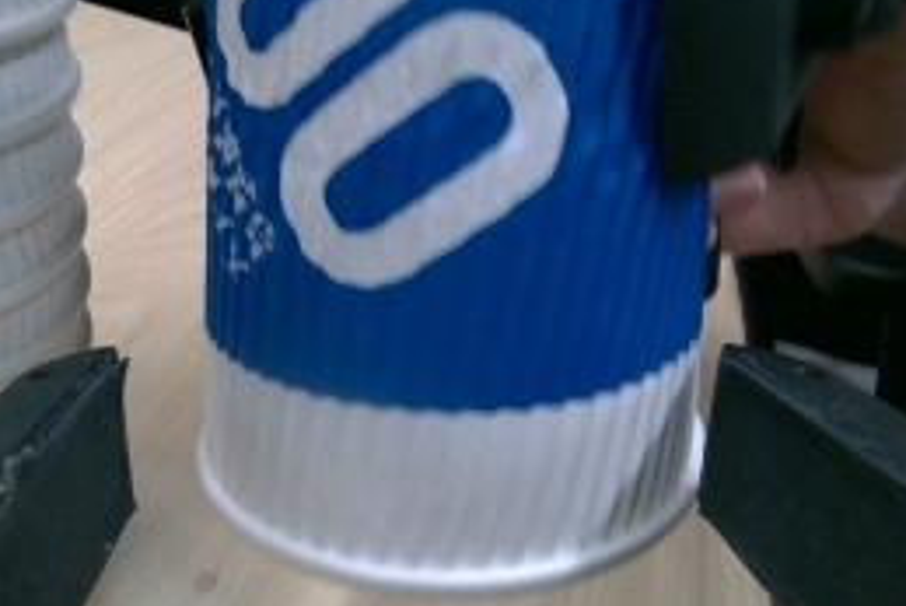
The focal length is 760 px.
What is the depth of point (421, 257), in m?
0.08
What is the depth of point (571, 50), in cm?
7.2
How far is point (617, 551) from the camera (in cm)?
9.7
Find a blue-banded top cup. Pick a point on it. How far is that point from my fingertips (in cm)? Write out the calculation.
Where the fingertips would meet: pixel (408, 390), depth ≈ 11.4 cm
Blue-banded top cup: pixel (453, 320), depth ≈ 8.2 cm
Forward = object depth − fingertip depth = 8.2 − 11.4 = -3.2 cm
Right of the fingertips ≈ 0.2 cm
Down from the fingertips ≈ -1.0 cm
Straight-line distance = √(forward² + right² + down²) = √((-3.2)² + 0.2² + (-1.0)²) = 3.4 cm
